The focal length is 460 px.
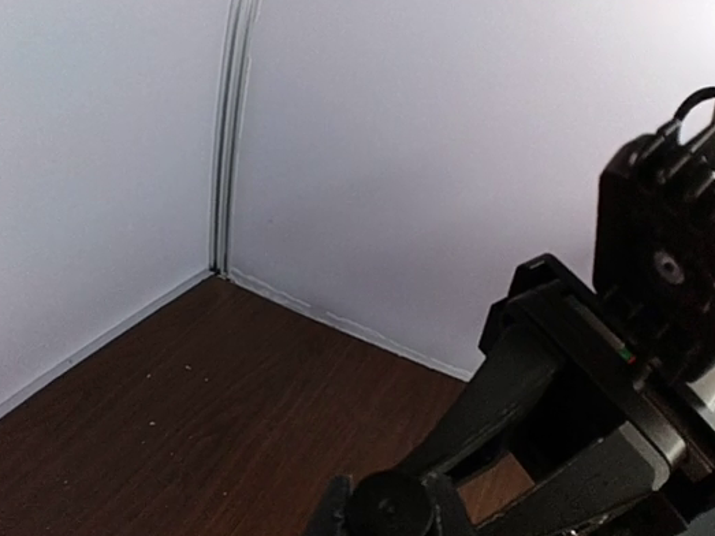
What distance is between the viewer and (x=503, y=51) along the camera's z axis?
54.1 centimetres

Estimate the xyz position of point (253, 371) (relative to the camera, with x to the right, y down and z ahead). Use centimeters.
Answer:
(-15.0, 14.8, 64.0)

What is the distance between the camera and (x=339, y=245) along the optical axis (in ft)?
2.499

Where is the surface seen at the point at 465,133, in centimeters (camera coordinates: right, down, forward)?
(14.8, -18.7, 60.6)

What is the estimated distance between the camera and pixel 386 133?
65.7 centimetres

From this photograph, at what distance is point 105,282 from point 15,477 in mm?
323

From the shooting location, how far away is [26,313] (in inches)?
19.87

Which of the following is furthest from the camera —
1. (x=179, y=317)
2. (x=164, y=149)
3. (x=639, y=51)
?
(x=179, y=317)

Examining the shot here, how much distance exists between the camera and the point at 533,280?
0.144 meters

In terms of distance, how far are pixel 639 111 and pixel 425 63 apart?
11.74 inches

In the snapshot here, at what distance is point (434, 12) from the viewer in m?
0.560

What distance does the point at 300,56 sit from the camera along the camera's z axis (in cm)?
67.0

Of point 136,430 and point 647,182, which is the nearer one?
point 647,182

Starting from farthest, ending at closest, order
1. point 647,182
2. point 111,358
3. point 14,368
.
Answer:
point 111,358 > point 14,368 > point 647,182

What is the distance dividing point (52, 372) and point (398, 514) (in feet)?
2.167

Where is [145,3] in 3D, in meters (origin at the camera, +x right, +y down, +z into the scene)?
(-0.293, -0.354, 0.509)

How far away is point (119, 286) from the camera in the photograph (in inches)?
26.08

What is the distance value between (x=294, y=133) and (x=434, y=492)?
2.306 ft

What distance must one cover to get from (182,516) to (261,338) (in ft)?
1.078

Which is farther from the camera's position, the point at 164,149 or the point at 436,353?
the point at 436,353

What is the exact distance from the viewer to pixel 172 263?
77.5cm

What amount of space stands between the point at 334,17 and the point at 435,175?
287mm
